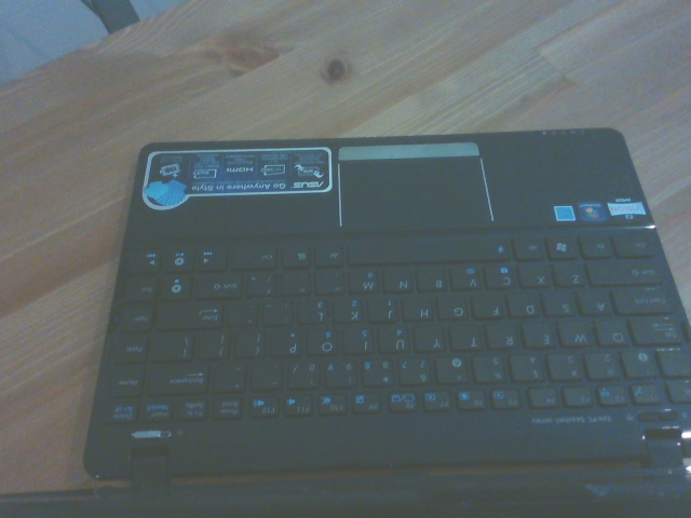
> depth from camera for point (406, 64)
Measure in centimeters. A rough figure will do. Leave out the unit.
45
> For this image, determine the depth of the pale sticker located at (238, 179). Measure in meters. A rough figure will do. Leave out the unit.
0.37
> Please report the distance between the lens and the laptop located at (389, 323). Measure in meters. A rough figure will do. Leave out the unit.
0.33
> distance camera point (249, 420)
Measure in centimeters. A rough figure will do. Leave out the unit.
30
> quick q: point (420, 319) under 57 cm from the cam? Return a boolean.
True
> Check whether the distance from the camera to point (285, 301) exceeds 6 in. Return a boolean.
True
